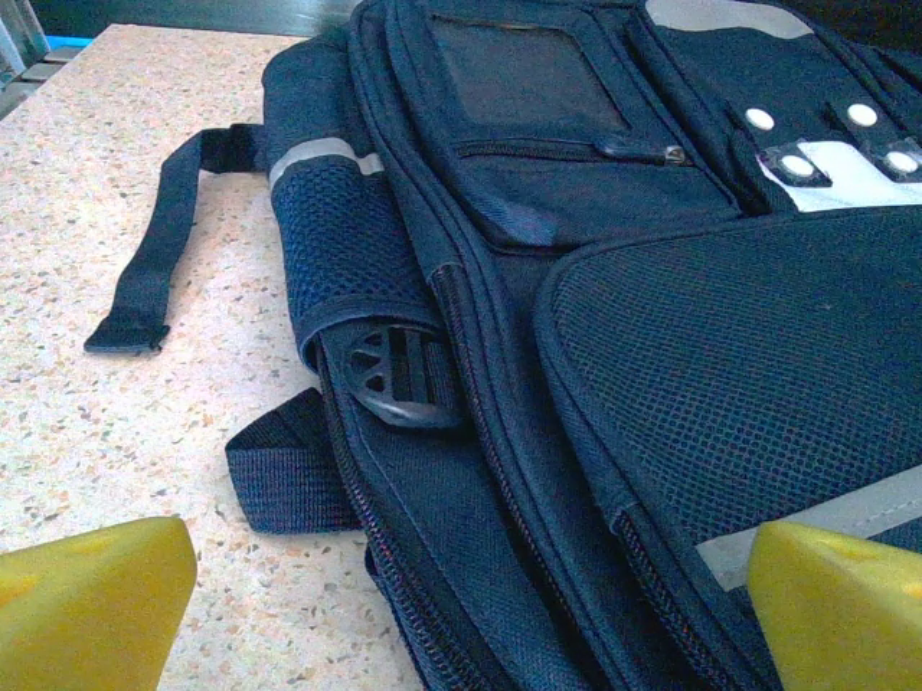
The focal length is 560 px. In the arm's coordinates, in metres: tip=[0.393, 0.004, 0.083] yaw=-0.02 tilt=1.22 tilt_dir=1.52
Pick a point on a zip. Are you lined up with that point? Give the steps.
Zip: at (447, 655)
Spot straight below the gripper: (455, 615)
Error right in the image ≈ -0.002 m
Error up in the image ≈ -0.006 m
Image right, in the arm's axes = (cos(yaw), sin(yaw)) = (cos(-0.02), sin(-0.02)) = (1.000, -0.020)
Image up, in the arm's axes = (-sin(yaw), cos(yaw)) = (0.020, 1.000)
Move = error right · image right + error up · image up = -0.002 · (1.000, -0.020) + (-0.006) · (0.020, 1.000) = (-0.002, -0.006) m
New position = tip + move = (0.393, 0.004) + (-0.002, -0.006) = (0.391, -0.002) m
Distance to move = √((-0.002)² + (-0.006)²) = 0.006 m
Lined up (within 0.02 m)? 0.006 < 0.02, so yes
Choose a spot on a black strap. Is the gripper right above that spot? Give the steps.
Black strap: at (133, 327)
Spot straight below the gripper: (455, 615)
Error right in the image ≈ -0.121 m
Error up in the image ≈ 0.107 m
Image right, in the arm's axes = (cos(yaw), sin(yaw)) = (cos(-0.02), sin(-0.02)) = (1.000, -0.020)
Image up, in the arm's axes = (-sin(yaw), cos(yaw)) = (0.020, 1.000)
Move = error right · image right + error up · image up = -0.121 · (1.000, -0.020) + 0.107 · (0.020, 1.000) = (-0.119, 0.109) m
New position = tip + move = (0.393, 0.004) + (-0.119, 0.109) = (0.274, 0.113) m
Distance to move = √((-0.119)² + 0.109²) = 0.161 m
Lined up (within 0.02 m)? 0.161 ≥ 0.02, so no
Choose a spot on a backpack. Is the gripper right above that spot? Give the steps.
Backpack: at (602, 241)
Spot straight below the gripper: (455, 615)
Error right in the image ≈ 0.046 m
Error up in the image ≈ 0.118 m
Image right, in the arm's axes = (cos(yaw), sin(yaw)) = (cos(-0.02), sin(-0.02)) = (1.000, -0.020)
Image up, in the arm's axes = (-sin(yaw), cos(yaw)) = (0.020, 1.000)
Move = error right · image right + error up · image up = 0.046 · (1.000, -0.020) + 0.118 · (0.020, 1.000) = (0.048, 0.117) m
New position = tip + move = (0.393, 0.004) + (0.048, 0.117) = (0.441, 0.121) m
Distance to move = √(0.048² + 0.117²) = 0.126 m
Lined up (within 0.02 m)? 0.126 ≥ 0.02, so no
